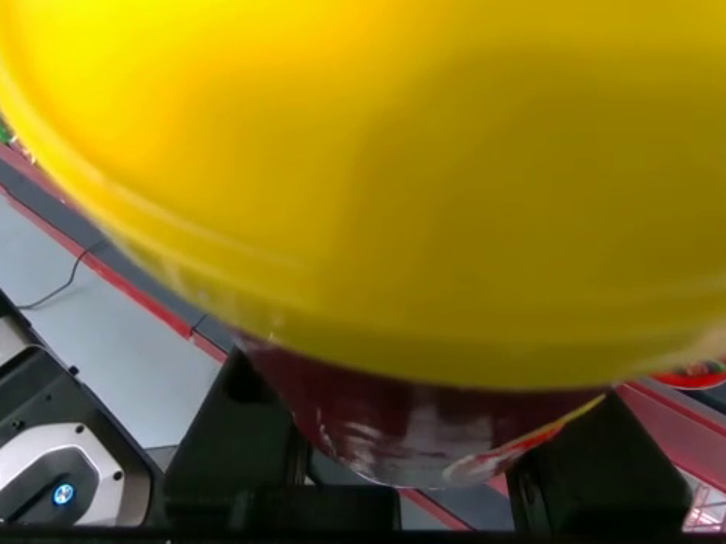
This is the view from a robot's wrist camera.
Along the camera's viewing axis, the spot at pixel x=112, y=481 is 0.41 metres out.
Measured from the camera, the spot at pixel x=47, y=272 is 1.43 metres away.
distance from the spot at pixel x=112, y=481 to the spot at pixel x=120, y=301 is roughly 1.09 metres
The camera sees the spot at pixel x=174, y=348 at a depth of 1.31 metres.
